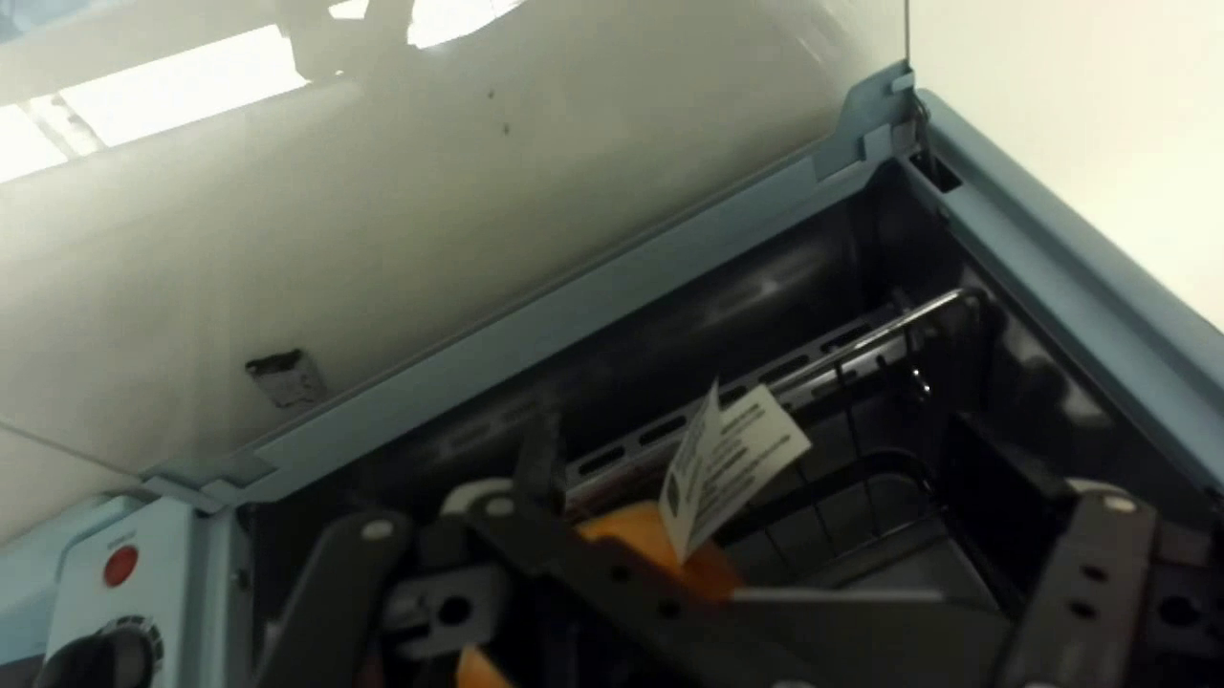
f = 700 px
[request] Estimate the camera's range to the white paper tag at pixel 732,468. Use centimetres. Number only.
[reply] 16.8
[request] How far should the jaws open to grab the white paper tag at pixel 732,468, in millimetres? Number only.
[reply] 23
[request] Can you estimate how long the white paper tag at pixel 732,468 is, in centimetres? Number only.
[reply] 4.1
